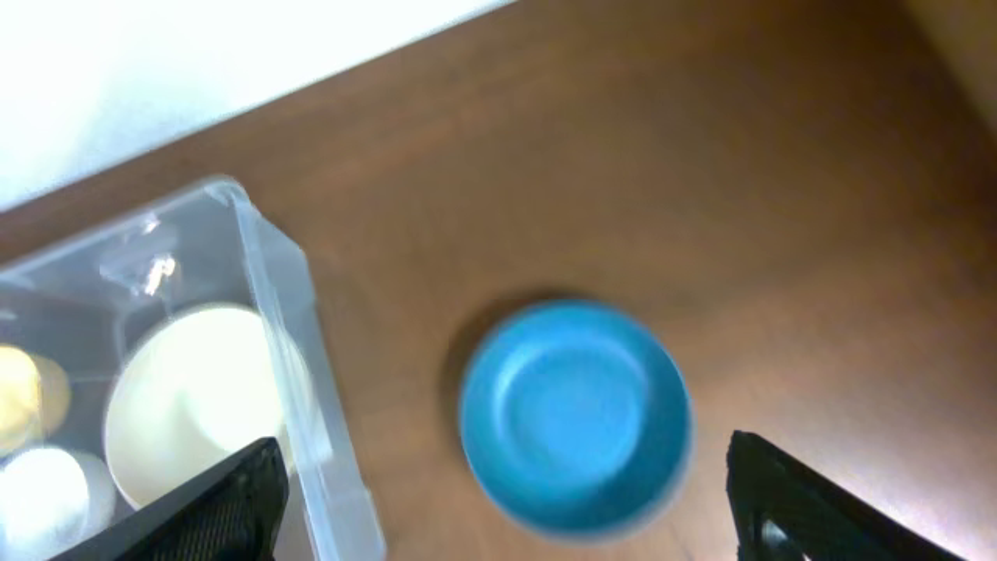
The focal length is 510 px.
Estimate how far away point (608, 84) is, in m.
0.567
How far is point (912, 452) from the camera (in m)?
0.440
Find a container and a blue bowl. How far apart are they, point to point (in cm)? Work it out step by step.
Container: at (189, 254), depth ≈ 52.5 cm
Blue bowl: at (577, 405), depth ≈ 49.1 cm
Offset across the image ≈ 42.6 cm
Depth offset = 52.5 - 49.1 = 3.4 cm
Straight-line distance = √(offset across the image² + depth offset²) = √(42.6² + 3.4²) = 42.7 cm
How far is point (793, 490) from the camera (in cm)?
7.4
